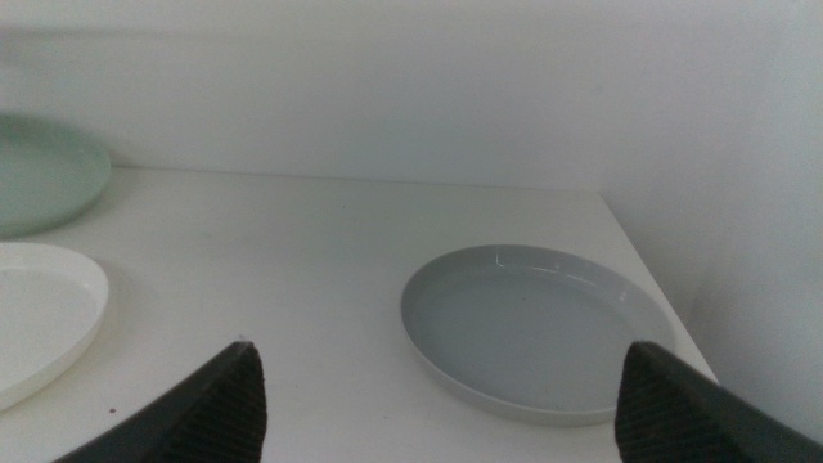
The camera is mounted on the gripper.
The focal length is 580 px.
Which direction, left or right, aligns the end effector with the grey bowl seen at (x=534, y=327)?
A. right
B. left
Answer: A
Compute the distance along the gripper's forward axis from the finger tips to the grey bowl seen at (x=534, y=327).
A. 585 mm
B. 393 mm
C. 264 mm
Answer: C
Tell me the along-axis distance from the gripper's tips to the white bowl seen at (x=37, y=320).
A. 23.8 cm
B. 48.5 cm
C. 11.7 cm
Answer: A
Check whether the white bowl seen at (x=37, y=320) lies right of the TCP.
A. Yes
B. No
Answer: B
